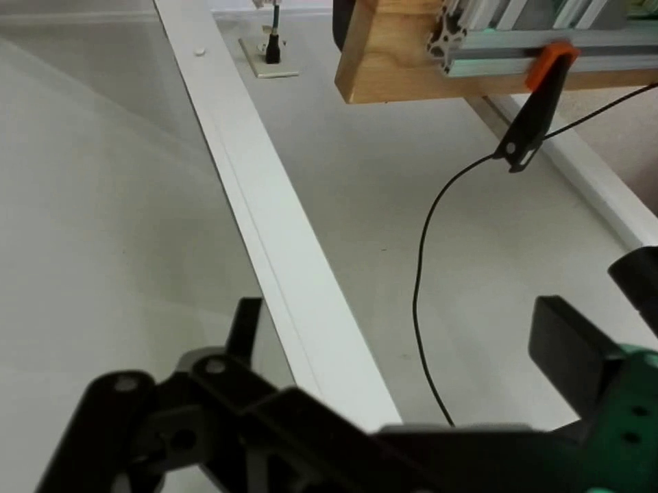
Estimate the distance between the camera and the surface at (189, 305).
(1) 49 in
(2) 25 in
2
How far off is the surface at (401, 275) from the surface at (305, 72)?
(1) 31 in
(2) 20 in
2
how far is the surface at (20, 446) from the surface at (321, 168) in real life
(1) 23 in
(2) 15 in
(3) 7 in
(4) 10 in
1
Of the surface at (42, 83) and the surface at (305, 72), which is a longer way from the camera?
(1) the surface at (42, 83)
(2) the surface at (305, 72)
2
